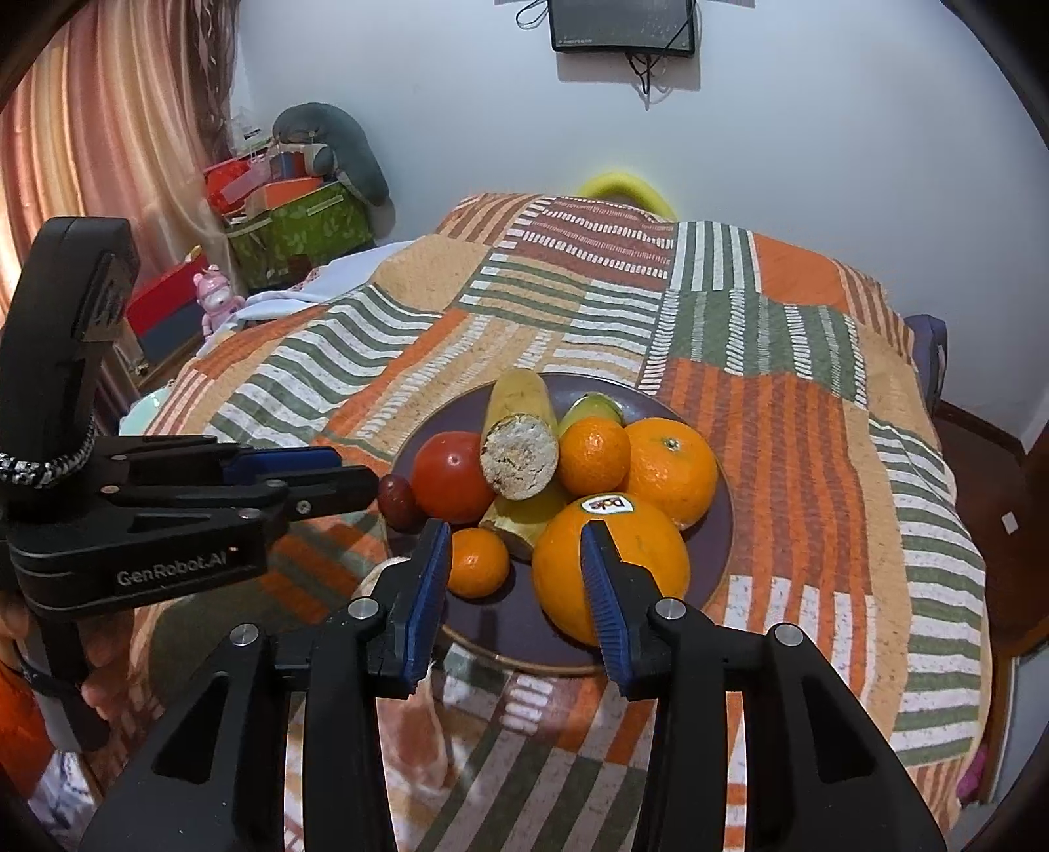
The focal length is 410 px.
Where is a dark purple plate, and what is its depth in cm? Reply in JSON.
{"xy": [512, 630], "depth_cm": 16.9}
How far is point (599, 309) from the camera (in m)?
0.38
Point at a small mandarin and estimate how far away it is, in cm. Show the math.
Location: (479, 562)
Opposite edges: (477, 599), (484, 527)
Apparent size = √((484 - 477)² + (599 - 527)²) = 72 px
Physical size ≈ 3.3 cm
Distance = focal length · physical size / apparent size = 410 · 3.3 / 72 = 18.8 cm
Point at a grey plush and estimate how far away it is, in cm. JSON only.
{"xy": [347, 144], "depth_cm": 109.9}
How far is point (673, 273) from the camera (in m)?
0.41
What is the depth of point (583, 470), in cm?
17.2
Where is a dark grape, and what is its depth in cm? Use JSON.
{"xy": [397, 502], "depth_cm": 19.2}
